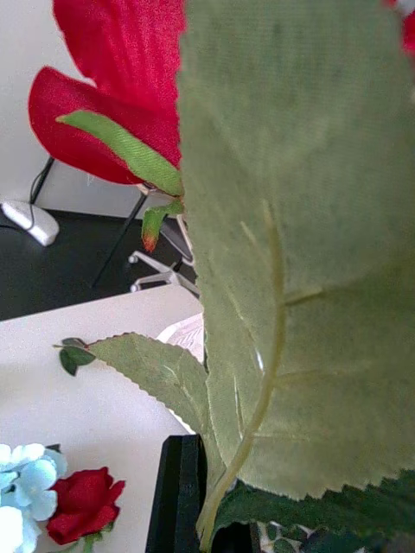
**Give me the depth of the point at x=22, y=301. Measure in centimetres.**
approximately 172.2 centimetres

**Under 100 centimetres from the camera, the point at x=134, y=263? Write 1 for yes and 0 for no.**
0

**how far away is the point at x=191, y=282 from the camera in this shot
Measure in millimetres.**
approximately 2881 millimetres

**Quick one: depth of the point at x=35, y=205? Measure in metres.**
approximately 2.374 metres

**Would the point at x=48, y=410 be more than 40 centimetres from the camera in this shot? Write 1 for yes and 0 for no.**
1

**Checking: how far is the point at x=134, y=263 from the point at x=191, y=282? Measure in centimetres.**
approximately 50.1 centimetres

